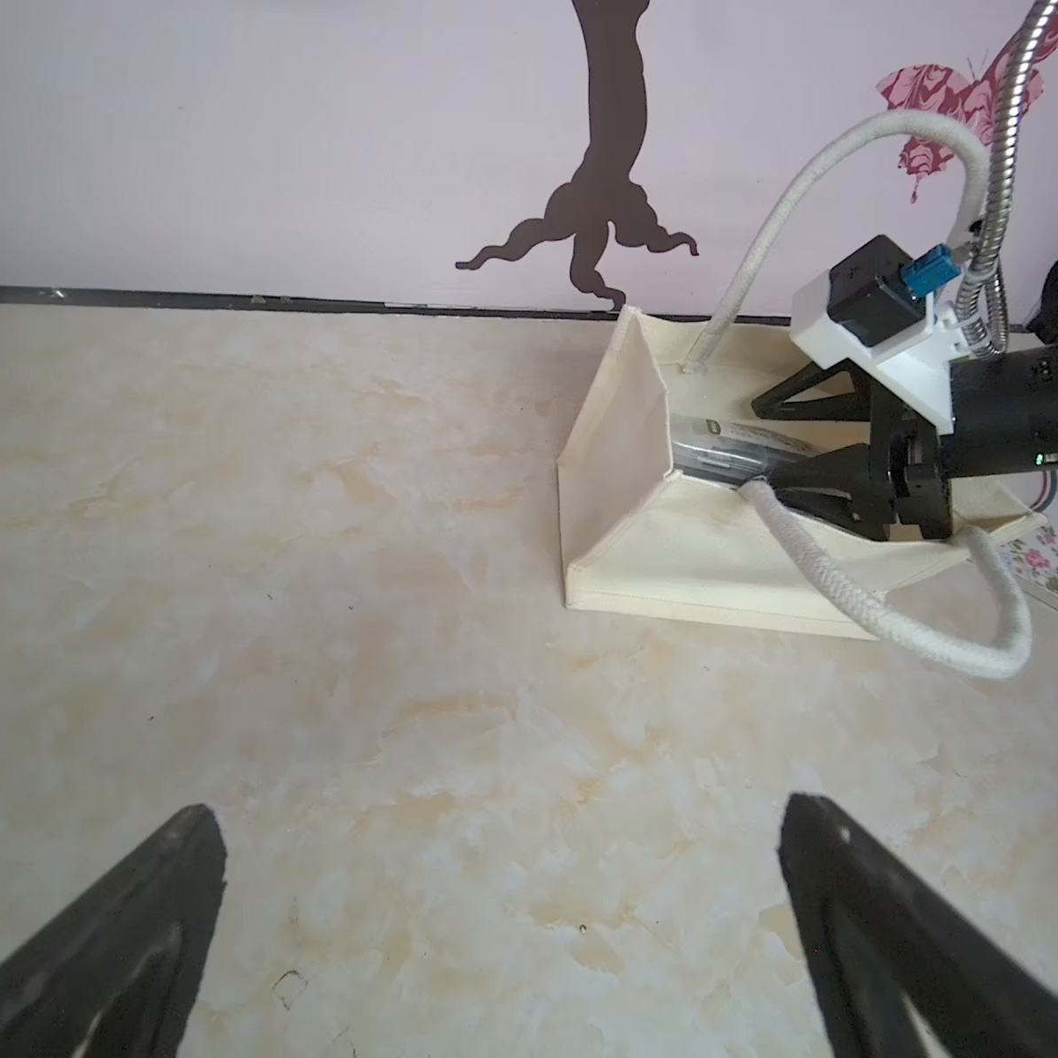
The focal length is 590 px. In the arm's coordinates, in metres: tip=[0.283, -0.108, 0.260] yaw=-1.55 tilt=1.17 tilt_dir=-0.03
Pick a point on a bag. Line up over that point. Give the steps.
Bag: pixel (667, 548)
Where the gripper would land: (433, 968)
Offset right in the picture ~ 0.123 m
Offset up in the picture ~ 0.184 m
Picture right, in the arm's axes = (cos(yaw), sin(yaw)) = (cos(-1.55), sin(-1.55)) = (0.021, -1.000)
Picture up, in the arm's axes = (-sin(yaw), cos(yaw)) = (1.000, 0.021)
Move = offset right * picture right + offset up * picture up = 0.123 * (0.021, -1.000) + 0.184 * (1.000, 0.021) = (0.187, -0.119) m
New position = tip + move = (0.283, -0.108) + (0.187, -0.119) = (0.470, -0.227) m
Length of the move = sqrt(0.187**2 + (-0.119)**2) = 0.222 m
Lined up already (within 0.02 m)? 0.222 >= 0.02, so no
